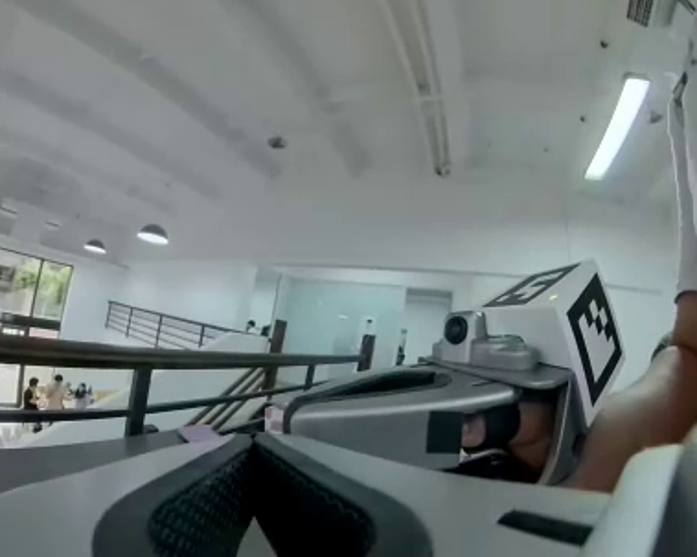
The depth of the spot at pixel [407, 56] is 2.10 metres.
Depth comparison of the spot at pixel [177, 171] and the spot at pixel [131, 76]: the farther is the spot at pixel [177, 171].
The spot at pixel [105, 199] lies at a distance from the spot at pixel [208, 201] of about 2.47 metres.
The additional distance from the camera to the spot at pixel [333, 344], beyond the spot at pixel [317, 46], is 3.12 metres.
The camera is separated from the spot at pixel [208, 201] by 4.95 metres.
